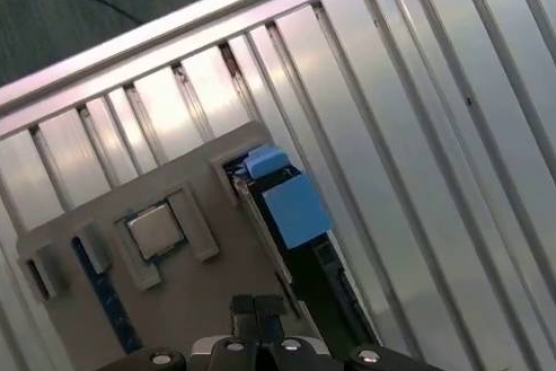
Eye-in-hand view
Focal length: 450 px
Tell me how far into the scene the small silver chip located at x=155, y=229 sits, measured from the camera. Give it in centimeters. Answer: About 32.4 centimeters.
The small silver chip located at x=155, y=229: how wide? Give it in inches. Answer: 1.2 inches
